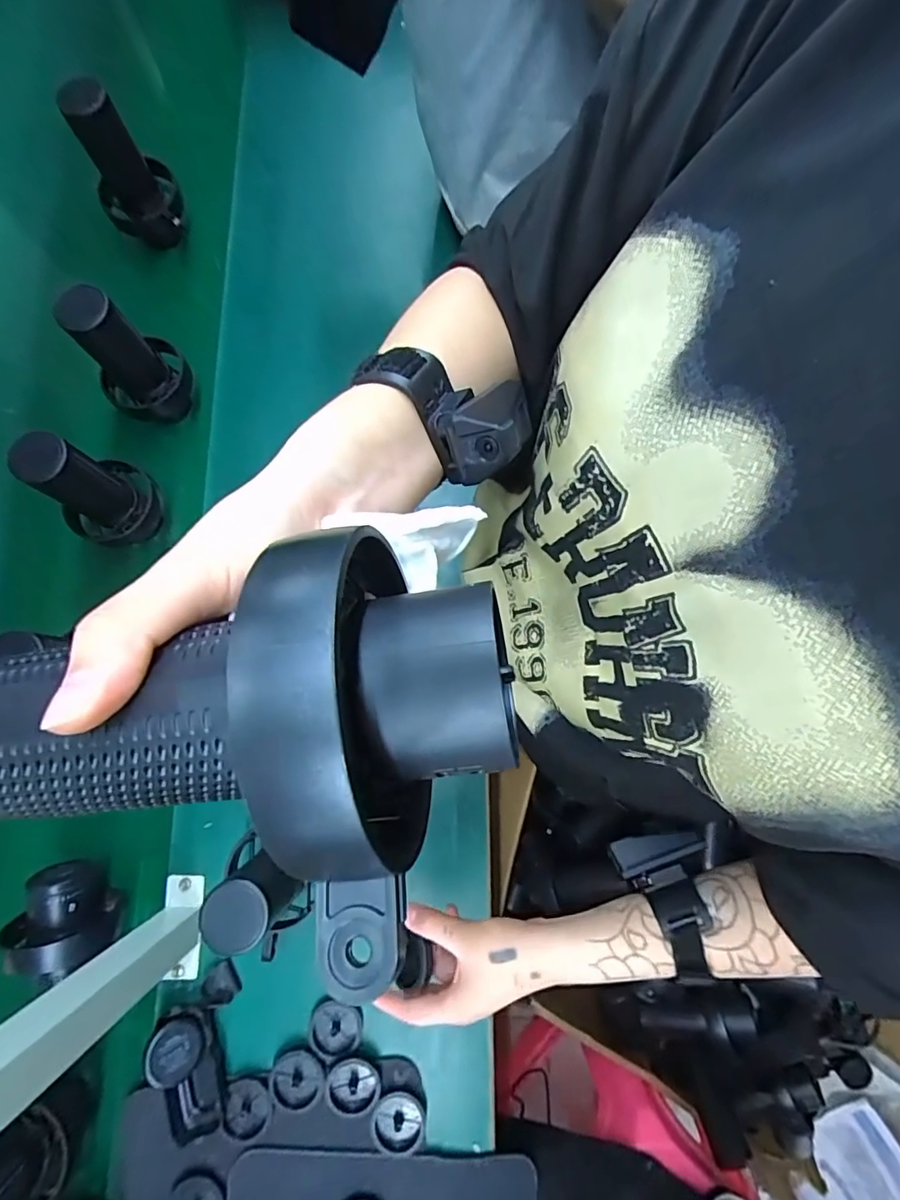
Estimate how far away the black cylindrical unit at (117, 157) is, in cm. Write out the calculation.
Endpoints: (72, 79), (173, 248)
Physical span ≈ 23.4 cm
Span in the image = √((173 - 72)² + (248 - 79)²) = 197 px
Focal length ≈ 520 px
Distance = focal length · physical span / span in the image = 520 · 23.4 / 197 = 61.8 cm
